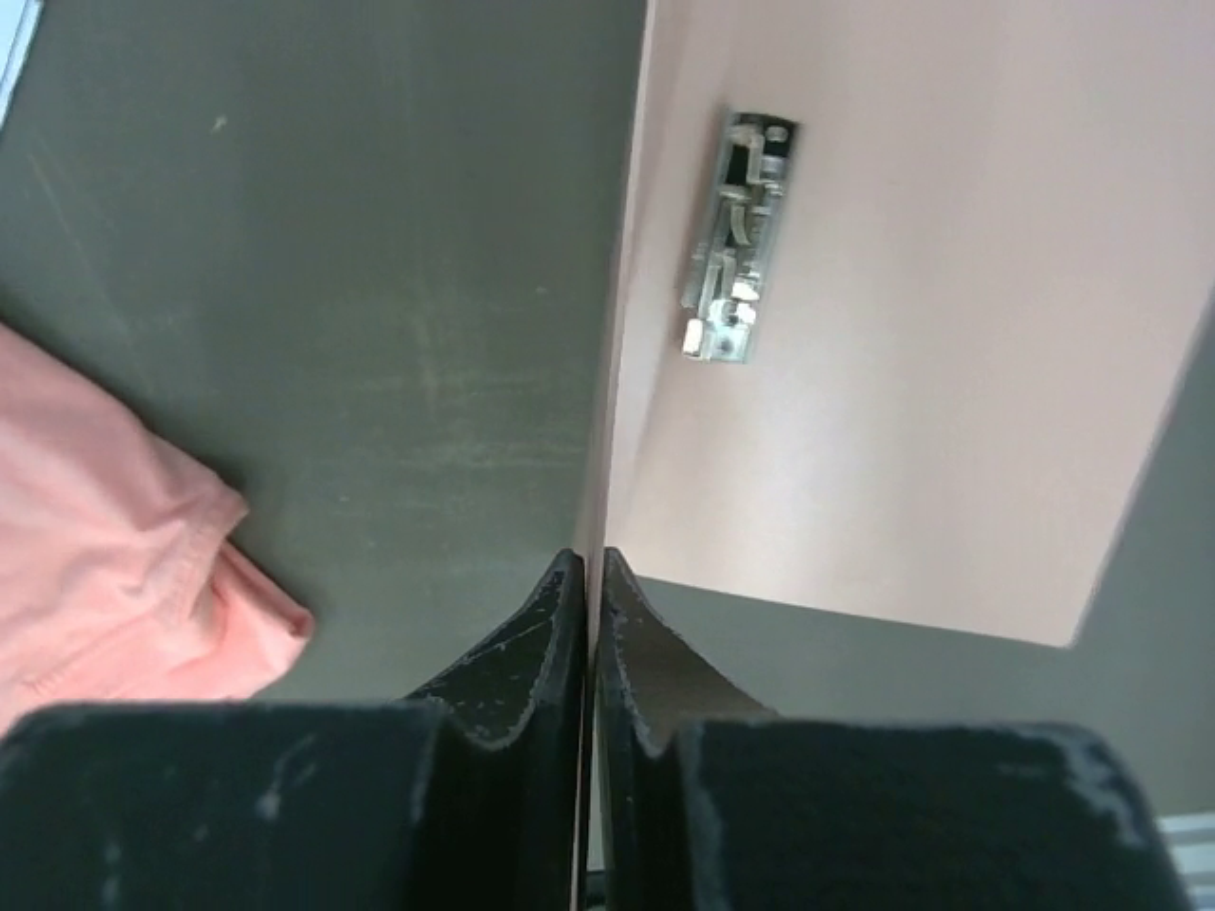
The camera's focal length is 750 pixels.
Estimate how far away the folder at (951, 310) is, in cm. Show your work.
Physical size ≈ 26.3 cm
Opposite edges: (625, 287), (1201, 328)
Apparent size = √((1201 − 625)² + (328 − 287)²) = 577 px
Depth = focal length × physical size / apparent size = 750 × 26.3 / 577 = 34.2 cm
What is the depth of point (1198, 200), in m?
0.318
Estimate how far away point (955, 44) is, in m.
0.295
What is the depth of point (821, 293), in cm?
31.7
